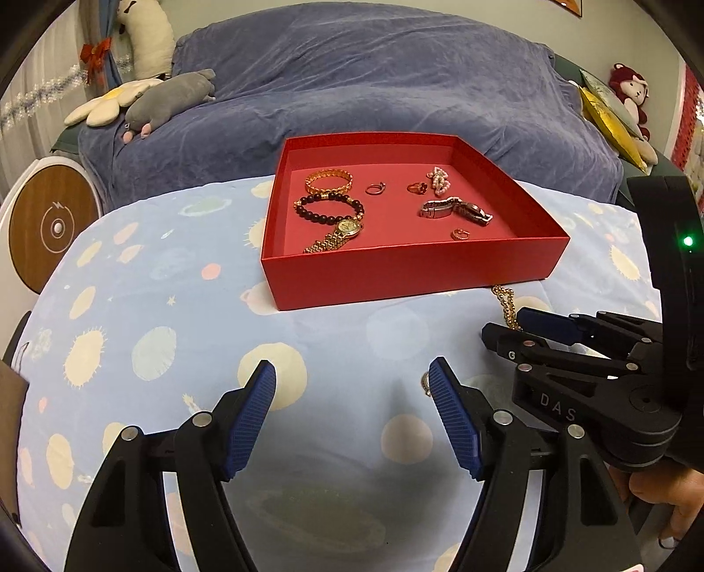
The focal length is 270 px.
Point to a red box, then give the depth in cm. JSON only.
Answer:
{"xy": [405, 275], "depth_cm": 18.1}

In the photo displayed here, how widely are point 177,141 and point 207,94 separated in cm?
43.0

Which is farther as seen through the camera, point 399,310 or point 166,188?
point 166,188

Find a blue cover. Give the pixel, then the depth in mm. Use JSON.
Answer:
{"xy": [374, 88], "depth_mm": 762}

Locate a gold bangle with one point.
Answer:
[329, 179]

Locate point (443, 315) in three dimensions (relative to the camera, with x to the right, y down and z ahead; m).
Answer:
(0.065, 0.014, 0.190)

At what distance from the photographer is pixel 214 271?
0.218 metres

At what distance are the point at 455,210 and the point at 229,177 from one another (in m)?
0.729

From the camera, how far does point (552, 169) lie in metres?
0.694

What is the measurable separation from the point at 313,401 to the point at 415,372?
0.064m

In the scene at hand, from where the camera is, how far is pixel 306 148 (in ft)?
1.042

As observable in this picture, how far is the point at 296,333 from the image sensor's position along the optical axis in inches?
7.11

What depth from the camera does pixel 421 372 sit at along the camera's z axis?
163 mm

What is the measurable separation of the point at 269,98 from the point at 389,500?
107.2 cm

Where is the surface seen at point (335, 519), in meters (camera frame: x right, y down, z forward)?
(-0.009, 0.115, 0.106)

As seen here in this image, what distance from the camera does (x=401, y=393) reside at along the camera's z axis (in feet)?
0.505

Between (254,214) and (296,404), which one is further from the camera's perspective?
(254,214)

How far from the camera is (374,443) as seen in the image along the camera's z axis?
13.5 centimetres

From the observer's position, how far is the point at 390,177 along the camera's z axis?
32.3 centimetres

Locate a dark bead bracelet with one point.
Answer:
(328,207)

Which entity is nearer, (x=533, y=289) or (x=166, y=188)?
(x=533, y=289)
